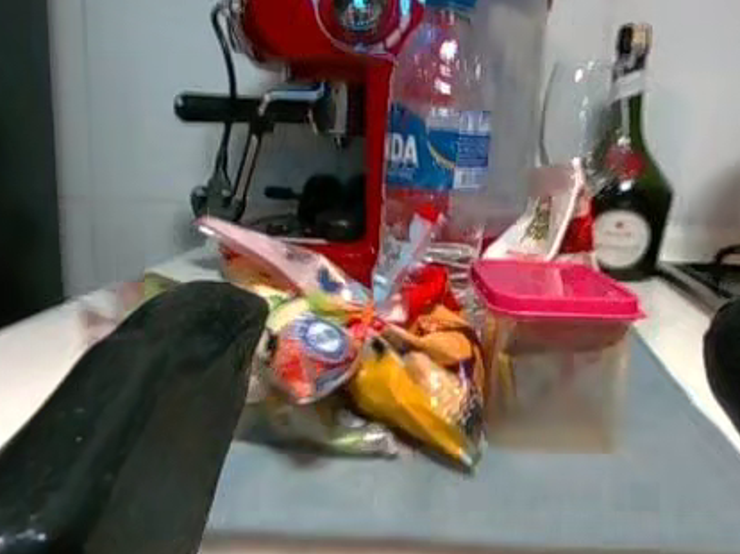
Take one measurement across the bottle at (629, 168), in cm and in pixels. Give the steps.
Actual size: about 24.3 cm
Edge pixels: (622, 26), (635, 279)
Size in pixels = sqrt((635 - 622)^2 + (279 - 26)^2) = 253 px
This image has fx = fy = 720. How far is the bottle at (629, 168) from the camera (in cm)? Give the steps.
Distance = focal length * actual size / size in pixels = 720 * 24.3 / 253 = 69.2 cm
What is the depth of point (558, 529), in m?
0.247
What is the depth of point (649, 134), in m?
0.785
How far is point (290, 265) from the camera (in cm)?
30.1
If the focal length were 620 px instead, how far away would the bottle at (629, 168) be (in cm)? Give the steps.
Distance = focal length * actual size / size in pixels = 620 * 24.3 / 253 = 59.5 cm
